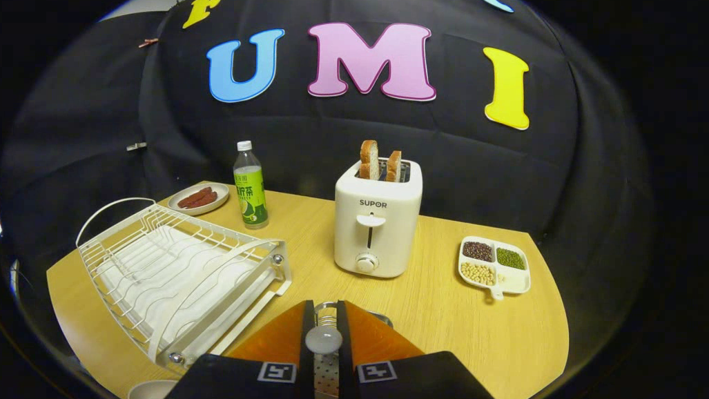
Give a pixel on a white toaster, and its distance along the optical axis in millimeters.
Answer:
(376, 221), 284 millimeters

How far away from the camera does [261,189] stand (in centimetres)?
44.3

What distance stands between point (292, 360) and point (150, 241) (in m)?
0.526

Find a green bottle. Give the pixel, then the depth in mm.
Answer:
(249, 188), 415 mm

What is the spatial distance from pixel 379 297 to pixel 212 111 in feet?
2.654

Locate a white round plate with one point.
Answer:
(148, 394)

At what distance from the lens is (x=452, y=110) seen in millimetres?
525

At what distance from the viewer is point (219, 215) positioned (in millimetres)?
509

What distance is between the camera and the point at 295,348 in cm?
7.7

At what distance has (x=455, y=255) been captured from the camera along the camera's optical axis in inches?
15.64

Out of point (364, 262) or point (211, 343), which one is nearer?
point (211, 343)

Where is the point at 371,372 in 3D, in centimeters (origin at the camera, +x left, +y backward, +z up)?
(-0.9, -5.8, -7.0)

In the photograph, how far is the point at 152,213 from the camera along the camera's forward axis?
38.5cm

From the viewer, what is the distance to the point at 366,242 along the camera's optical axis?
1.025ft

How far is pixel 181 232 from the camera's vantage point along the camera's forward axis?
0.394 metres

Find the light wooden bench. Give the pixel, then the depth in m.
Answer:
(453, 329), 0.233 m

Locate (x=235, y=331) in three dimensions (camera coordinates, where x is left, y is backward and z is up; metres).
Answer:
(0.144, -0.207, -0.187)

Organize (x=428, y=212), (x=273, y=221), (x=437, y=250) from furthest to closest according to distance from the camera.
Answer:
(x=428, y=212), (x=273, y=221), (x=437, y=250)

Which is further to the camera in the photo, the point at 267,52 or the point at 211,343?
the point at 267,52

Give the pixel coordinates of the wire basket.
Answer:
(327, 310)

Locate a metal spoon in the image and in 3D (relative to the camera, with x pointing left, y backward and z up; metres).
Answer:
(322, 340), at (0.013, -0.083, -0.074)

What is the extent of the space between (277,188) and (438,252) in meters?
0.536

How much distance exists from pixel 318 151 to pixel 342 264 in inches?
15.89
